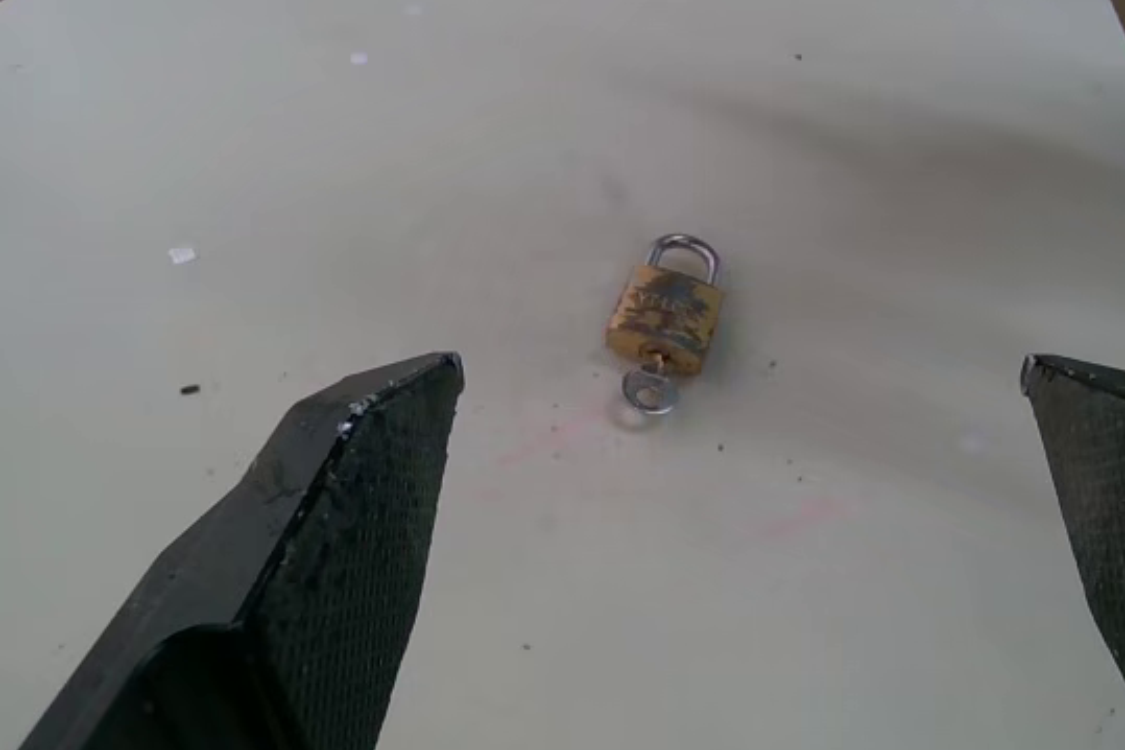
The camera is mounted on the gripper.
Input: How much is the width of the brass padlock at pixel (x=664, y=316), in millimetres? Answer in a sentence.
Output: A grasp on the brass padlock at pixel (x=664, y=316) requires a jaw opening of about 22 millimetres.
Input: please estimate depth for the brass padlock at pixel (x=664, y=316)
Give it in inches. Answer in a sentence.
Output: The brass padlock at pixel (x=664, y=316) is at a depth of 7.4 inches.
